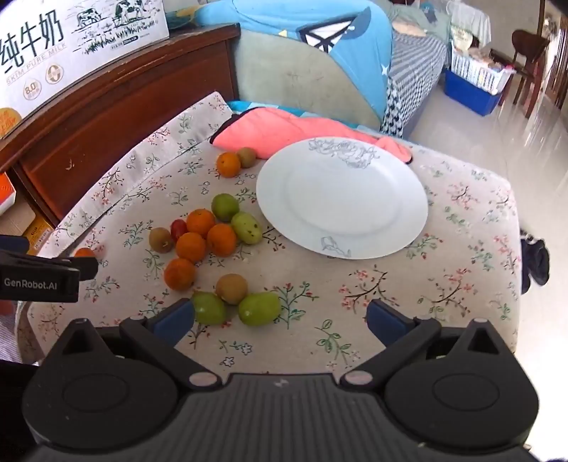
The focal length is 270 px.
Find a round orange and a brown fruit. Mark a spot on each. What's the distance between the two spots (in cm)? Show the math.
Round orange: pixel (222, 238), depth ≈ 25.0 cm
Brown fruit: pixel (160, 241), depth ≈ 25.8 cm
Offset across the image ≈ 7.0 cm
Depth offset = 25.8 − 25.0 = 0.8 cm
Distance = √(offset across the image² + depth offset²) = √(7.0² + 0.8²) = 7.0 cm
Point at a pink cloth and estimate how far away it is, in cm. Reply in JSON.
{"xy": [267, 130], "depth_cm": 36.8}
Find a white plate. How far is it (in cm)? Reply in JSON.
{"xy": [342, 198], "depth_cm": 30.1}
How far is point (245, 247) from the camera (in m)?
0.271
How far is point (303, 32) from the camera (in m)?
0.352
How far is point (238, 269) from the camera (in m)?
0.256
